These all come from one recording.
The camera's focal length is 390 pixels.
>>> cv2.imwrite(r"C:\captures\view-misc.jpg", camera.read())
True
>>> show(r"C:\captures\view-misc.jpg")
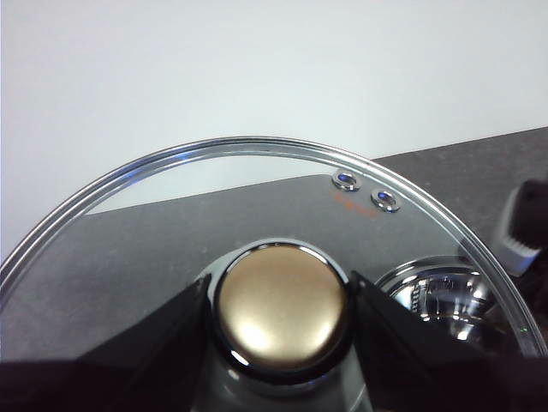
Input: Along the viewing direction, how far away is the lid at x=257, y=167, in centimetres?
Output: 87.9 cm
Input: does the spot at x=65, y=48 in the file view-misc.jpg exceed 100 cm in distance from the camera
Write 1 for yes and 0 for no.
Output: 0
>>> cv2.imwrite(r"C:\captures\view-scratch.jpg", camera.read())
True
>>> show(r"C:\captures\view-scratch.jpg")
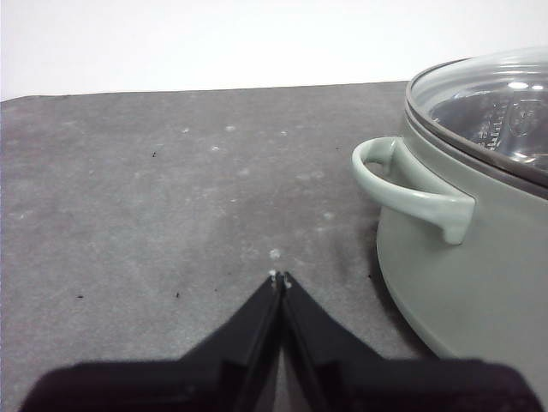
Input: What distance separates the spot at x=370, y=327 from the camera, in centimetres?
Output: 26.3 cm
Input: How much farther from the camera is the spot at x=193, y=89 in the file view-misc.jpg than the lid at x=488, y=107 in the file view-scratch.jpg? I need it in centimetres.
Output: 43.7 cm
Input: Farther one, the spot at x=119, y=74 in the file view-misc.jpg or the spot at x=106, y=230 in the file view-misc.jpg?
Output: the spot at x=106, y=230 in the file view-misc.jpg
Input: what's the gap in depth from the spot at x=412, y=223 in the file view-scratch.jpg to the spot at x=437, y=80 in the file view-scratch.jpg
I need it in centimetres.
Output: 6.1 cm
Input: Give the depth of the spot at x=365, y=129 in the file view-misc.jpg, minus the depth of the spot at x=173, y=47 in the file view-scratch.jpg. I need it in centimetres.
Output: 14.8 cm
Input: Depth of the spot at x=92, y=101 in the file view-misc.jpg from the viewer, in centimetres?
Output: 71.4 cm
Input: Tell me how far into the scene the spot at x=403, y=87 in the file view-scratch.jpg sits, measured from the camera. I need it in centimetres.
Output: 69.3 cm
